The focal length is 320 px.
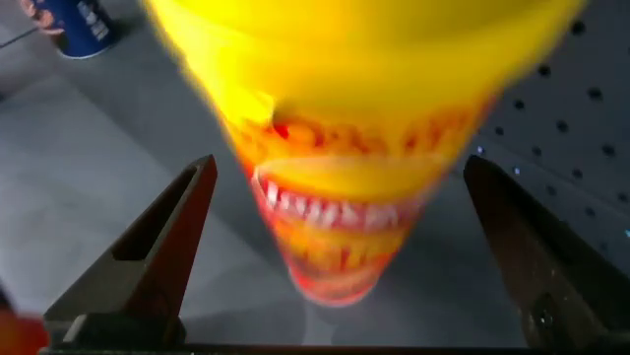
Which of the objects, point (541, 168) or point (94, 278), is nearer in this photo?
point (94, 278)

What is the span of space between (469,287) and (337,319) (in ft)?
0.310

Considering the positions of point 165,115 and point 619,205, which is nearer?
point 619,205

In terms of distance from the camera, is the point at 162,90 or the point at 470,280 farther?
the point at 162,90

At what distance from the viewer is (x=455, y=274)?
22.7cm

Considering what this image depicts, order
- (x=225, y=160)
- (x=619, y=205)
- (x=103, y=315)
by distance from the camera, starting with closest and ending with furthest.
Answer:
(x=103, y=315), (x=619, y=205), (x=225, y=160)

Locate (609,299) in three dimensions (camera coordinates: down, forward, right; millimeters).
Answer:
(24, 64, 59)

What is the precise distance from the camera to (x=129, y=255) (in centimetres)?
7.7

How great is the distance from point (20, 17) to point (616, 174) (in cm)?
61.5

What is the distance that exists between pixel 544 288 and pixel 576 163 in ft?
0.565

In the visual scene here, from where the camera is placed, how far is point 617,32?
146 millimetres

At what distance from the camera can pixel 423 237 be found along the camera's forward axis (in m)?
0.242

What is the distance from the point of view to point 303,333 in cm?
21.0

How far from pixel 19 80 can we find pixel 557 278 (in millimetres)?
471

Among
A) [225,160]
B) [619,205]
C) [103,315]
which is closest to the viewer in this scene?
[103,315]

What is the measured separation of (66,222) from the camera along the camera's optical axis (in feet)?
0.838

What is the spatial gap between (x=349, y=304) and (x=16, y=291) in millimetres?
236

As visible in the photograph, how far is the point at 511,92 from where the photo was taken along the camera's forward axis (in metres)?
0.198

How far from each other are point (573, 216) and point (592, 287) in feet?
0.677

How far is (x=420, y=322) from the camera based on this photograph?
0.212m

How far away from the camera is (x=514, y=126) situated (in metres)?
0.212

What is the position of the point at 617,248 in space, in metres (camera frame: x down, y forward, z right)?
(0.048, 0.220, 0.211)

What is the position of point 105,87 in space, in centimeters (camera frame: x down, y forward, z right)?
(-9.5, 33.4, -21.5)
